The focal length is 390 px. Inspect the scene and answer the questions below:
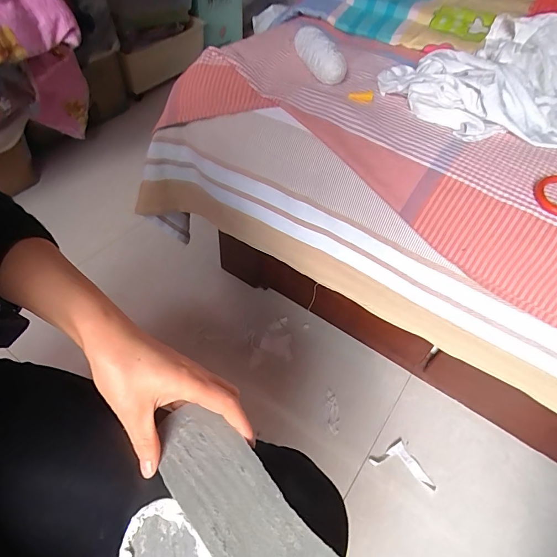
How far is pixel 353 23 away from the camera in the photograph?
74.1 centimetres

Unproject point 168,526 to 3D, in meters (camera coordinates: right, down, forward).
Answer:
(-0.078, 0.176, 0.277)

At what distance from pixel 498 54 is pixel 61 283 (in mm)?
720

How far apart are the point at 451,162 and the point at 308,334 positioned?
1.739ft

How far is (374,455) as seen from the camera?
750 mm

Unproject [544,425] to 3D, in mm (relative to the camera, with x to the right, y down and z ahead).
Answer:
(458, 253, 672)

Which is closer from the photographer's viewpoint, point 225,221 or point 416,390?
point 225,221

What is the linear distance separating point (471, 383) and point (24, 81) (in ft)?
3.68

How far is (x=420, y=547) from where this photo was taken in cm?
66.9

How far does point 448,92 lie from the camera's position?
56.2cm

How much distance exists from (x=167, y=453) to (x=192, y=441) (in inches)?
0.81

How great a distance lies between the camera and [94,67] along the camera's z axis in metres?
1.25

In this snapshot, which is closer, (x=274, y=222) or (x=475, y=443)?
(x=274, y=222)

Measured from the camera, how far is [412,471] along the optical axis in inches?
28.98

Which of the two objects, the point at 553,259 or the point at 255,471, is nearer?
the point at 255,471

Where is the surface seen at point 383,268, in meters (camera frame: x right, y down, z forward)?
(0.151, -0.015, 0.559)

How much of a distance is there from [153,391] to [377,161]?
391 millimetres

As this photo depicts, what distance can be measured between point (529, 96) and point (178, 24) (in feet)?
4.53

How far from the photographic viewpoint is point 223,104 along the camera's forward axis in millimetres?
590

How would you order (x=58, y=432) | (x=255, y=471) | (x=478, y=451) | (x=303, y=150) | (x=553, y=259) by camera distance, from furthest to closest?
1. (x=478, y=451)
2. (x=303, y=150)
3. (x=553, y=259)
4. (x=58, y=432)
5. (x=255, y=471)

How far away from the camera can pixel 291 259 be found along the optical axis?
0.64 meters

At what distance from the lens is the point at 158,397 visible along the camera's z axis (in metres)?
0.29

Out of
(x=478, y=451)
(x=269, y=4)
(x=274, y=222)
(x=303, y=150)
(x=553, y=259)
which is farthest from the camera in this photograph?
(x=269, y=4)
